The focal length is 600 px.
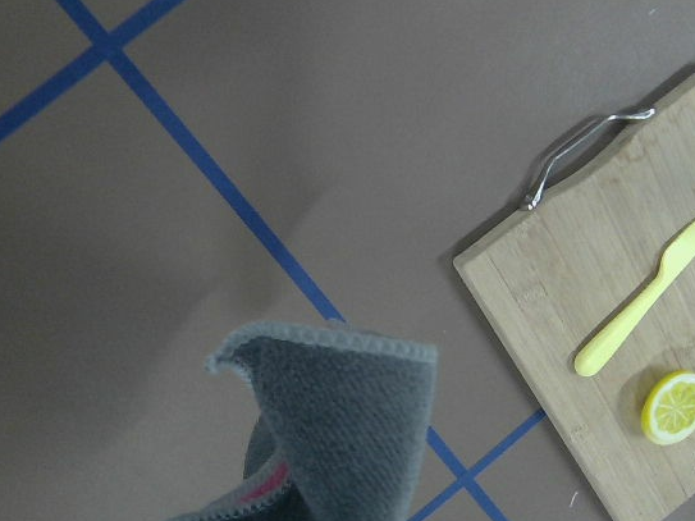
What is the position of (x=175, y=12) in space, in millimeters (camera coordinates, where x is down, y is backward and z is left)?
(-137, -324, 94)

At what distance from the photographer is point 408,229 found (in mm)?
401

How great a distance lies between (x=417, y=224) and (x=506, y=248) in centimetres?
6.3

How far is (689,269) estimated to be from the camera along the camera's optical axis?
0.465m

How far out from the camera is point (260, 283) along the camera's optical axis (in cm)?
38.0

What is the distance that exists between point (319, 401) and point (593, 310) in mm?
360

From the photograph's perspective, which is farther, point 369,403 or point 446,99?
point 446,99

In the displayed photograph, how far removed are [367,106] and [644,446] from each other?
0.364 metres

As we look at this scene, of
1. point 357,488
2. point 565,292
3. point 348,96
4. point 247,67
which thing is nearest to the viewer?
point 357,488

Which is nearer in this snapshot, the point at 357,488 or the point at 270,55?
the point at 357,488

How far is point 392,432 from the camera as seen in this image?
137mm

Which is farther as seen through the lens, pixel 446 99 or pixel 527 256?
pixel 527 256

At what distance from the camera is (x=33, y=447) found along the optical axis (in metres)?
0.363

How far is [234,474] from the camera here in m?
0.410

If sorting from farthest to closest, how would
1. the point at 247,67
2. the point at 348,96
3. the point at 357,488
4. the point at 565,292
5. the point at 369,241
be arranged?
the point at 565,292
the point at 369,241
the point at 348,96
the point at 247,67
the point at 357,488

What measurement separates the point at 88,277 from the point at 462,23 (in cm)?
27.6

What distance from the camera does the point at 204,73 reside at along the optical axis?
1.106 feet

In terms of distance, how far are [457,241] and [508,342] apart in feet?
0.277

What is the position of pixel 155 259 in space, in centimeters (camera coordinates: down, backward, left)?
(-0.1, -35.6, 11.6)

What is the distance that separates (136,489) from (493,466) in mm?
271

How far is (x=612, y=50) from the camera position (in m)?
0.412

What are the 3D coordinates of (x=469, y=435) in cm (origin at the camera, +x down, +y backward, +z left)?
(13.5, -46.2, -9.3)

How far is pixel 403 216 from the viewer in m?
0.397
